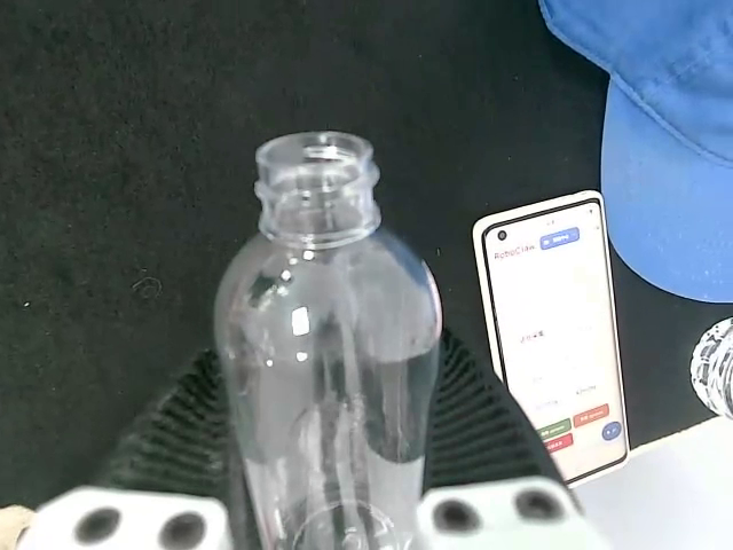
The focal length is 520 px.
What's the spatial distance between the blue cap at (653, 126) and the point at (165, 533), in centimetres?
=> 26.2 centimetres.
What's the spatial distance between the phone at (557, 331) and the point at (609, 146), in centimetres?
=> 9.7 centimetres.
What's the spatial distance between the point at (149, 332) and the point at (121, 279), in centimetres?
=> 2.5 centimetres.
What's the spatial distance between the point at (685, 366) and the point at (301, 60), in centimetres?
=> 26.8 centimetres.
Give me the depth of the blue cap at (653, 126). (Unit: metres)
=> 0.247 metres.
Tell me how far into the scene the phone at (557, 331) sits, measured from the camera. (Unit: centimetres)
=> 27.3 centimetres.
